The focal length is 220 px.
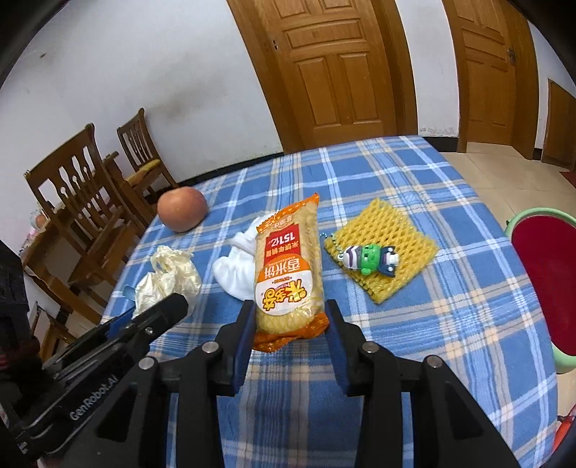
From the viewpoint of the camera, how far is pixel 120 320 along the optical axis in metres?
0.121

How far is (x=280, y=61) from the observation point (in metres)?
1.128

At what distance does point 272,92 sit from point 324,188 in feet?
4.209

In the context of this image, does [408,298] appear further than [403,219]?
No

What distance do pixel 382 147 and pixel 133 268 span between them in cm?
46.2

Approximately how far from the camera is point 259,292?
12.3 cm

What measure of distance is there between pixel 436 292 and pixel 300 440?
0.494ft

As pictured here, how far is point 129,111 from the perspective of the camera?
119.2 cm

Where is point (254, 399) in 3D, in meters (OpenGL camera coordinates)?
(-0.026, -0.110, -0.135)

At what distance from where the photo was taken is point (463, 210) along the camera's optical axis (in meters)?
0.186

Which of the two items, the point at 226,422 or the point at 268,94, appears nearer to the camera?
the point at 226,422

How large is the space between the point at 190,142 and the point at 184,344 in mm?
1708

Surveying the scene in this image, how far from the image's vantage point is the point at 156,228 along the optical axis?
36.8 cm

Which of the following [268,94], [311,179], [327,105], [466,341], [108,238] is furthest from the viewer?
[327,105]

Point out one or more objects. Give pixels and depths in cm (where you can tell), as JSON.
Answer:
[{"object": "yellow foam fruit net", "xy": [409, 248]}, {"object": "white sock", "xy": [236, 266], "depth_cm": 18.3}, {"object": "orange rice-cracker packet", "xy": [286, 274], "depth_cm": 12.0}]

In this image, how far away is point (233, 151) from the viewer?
151.1cm

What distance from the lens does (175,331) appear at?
0.196 m

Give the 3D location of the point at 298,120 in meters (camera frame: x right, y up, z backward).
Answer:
(0.077, 0.998, -1.485)
